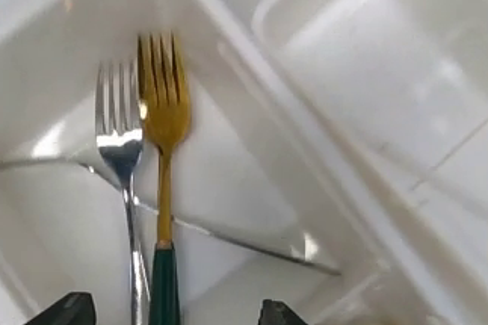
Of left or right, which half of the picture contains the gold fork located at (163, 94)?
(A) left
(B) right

A

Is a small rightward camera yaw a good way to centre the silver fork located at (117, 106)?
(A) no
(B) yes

A

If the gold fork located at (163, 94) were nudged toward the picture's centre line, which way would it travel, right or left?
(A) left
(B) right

B

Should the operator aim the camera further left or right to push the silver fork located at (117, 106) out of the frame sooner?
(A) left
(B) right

B

